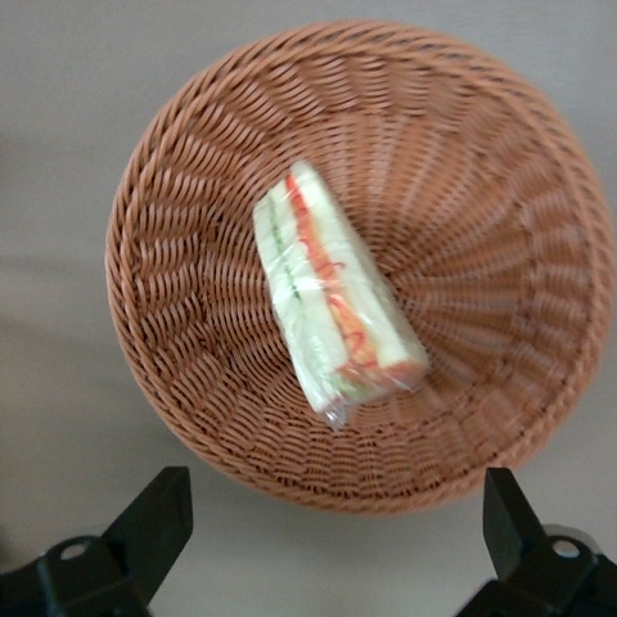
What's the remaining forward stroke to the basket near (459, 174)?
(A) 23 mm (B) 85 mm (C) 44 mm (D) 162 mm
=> (D)
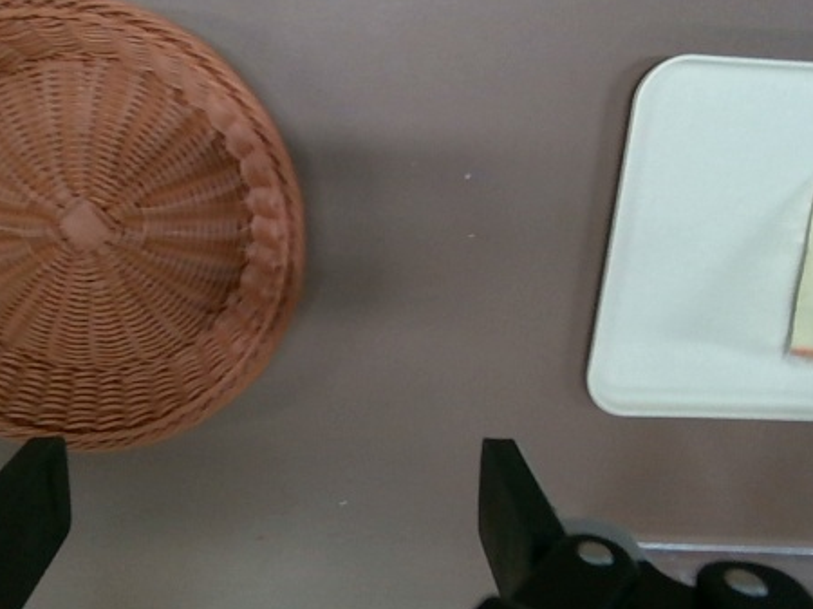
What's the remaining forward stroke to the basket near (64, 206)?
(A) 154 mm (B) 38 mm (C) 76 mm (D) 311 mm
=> (D)
